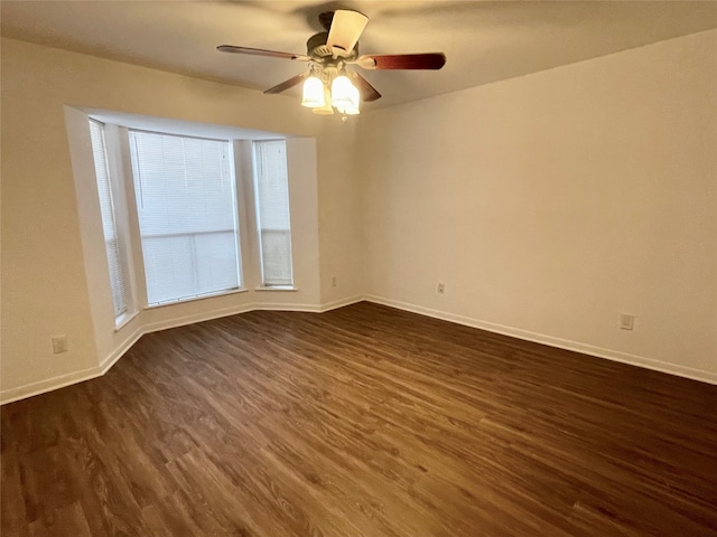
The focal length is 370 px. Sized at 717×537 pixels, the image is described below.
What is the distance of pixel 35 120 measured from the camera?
101 inches

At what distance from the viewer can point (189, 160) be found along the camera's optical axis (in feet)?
13.5

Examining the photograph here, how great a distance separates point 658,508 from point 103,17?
12.6ft

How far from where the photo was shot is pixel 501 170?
3.60 metres

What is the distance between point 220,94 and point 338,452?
128 inches

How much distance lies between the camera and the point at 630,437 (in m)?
2.14

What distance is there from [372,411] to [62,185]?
8.96 ft

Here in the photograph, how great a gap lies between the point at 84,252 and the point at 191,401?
1.43 meters

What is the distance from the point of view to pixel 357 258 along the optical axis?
5.03 meters

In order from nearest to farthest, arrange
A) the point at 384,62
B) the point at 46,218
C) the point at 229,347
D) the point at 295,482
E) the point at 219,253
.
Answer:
the point at 295,482, the point at 384,62, the point at 46,218, the point at 229,347, the point at 219,253

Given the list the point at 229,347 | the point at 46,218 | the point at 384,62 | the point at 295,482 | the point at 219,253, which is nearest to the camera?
the point at 295,482

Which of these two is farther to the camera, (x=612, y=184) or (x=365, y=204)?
(x=365, y=204)

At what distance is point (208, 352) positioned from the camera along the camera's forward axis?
344 cm

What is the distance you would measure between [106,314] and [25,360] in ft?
2.06

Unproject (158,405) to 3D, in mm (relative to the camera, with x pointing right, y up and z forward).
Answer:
(-1367, -938, 2547)

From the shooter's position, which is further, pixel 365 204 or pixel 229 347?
pixel 365 204

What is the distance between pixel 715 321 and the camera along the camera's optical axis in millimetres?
2680

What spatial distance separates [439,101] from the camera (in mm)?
3934

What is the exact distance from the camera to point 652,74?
272 cm

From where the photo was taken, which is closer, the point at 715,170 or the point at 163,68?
the point at 715,170

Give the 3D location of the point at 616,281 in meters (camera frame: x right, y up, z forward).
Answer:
(2.12, -0.11, 3.05)

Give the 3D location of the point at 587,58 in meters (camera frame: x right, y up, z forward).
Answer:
(1.81, 1.66, 2.95)

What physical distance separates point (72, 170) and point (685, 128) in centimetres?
443
